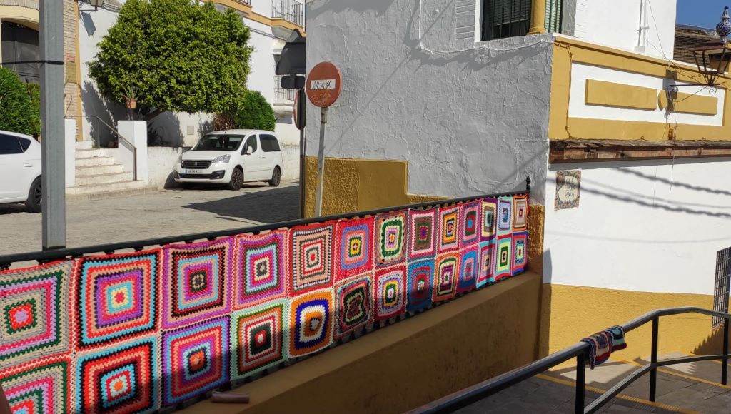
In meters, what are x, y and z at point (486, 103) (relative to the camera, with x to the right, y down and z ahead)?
(1.50, -1.28, 8.19)

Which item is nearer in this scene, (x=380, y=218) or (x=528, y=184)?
(x=380, y=218)

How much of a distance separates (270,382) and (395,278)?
5.73ft

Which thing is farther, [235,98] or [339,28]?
[235,98]

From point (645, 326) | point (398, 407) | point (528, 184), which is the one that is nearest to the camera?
point (398, 407)

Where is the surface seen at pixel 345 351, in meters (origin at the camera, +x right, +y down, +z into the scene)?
(-0.15, 1.07, 4.89)

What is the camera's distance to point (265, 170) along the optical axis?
18.7 meters

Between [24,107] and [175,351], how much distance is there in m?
12.9

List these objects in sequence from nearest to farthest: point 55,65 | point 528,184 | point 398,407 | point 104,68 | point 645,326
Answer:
point 55,65, point 398,407, point 528,184, point 645,326, point 104,68

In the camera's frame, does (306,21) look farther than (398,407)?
Yes

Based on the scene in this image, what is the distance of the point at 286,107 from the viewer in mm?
26578

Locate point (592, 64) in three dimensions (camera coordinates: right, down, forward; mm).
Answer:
(2790, -1748, 8117)

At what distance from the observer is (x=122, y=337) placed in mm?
3416

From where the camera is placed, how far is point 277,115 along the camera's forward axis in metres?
26.9

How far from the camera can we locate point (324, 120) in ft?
27.0

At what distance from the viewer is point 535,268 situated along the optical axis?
780 centimetres

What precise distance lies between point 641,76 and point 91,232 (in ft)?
26.7

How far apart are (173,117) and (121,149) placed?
452 centimetres

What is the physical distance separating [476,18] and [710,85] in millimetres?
4321

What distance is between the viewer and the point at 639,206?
362 inches

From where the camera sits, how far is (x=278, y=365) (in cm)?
441

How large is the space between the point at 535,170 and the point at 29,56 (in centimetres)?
1532

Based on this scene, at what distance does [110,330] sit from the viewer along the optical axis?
335cm
